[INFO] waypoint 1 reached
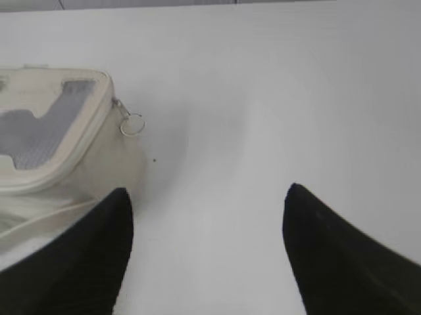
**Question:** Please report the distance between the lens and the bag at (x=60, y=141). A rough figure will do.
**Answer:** 28cm

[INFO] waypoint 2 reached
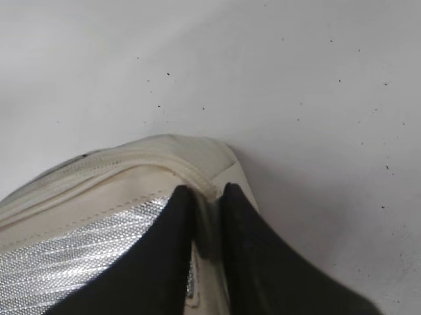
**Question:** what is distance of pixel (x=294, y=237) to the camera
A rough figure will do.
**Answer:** 25cm

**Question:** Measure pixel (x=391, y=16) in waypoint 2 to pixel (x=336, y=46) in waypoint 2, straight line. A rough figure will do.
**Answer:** 4cm

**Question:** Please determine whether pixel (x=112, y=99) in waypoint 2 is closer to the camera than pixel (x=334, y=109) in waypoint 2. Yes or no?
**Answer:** no

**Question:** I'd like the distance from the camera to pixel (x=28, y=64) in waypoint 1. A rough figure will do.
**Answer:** 60cm

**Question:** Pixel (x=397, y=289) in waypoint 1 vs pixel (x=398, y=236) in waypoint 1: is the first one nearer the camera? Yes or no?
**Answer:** yes

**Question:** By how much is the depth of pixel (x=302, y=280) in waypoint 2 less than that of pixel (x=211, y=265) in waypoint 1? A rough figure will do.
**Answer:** 29cm

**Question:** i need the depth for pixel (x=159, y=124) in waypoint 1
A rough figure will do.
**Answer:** 48cm

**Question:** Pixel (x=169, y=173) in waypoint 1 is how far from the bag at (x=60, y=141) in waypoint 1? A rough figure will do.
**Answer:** 17cm

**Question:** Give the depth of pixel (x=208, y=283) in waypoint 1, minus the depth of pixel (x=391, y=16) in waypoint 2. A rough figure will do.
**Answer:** 12cm

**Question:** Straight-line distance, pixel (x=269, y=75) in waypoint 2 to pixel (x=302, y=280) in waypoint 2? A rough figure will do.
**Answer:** 21cm

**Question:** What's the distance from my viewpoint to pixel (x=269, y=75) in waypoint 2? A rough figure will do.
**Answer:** 25cm

